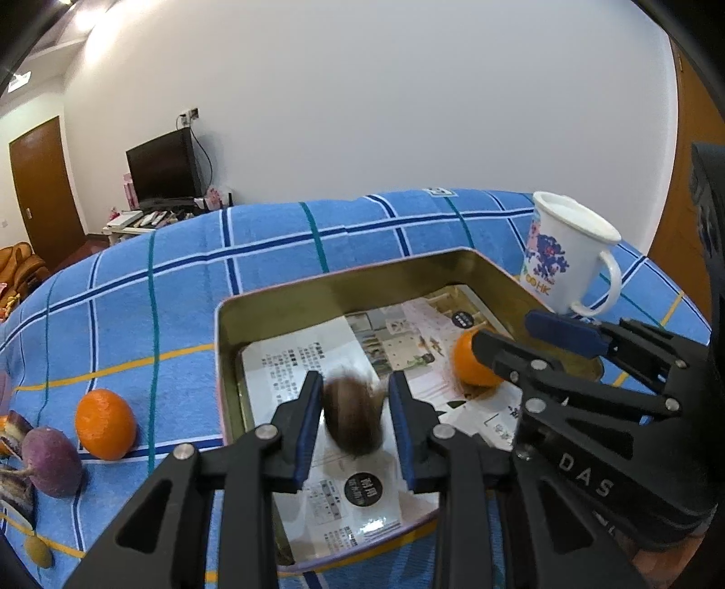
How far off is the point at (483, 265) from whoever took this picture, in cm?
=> About 20.4 cm from the camera.
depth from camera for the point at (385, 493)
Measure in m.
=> Roughly 0.116 m from the viewpoint.
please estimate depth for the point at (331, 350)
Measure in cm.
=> It's roughly 18.9 cm from the lens.
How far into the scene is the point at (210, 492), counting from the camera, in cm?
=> It's roughly 6.4 cm from the lens.
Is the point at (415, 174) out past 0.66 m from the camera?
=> Yes.
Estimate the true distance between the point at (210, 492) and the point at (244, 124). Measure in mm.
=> Around 1534 mm, point to point.
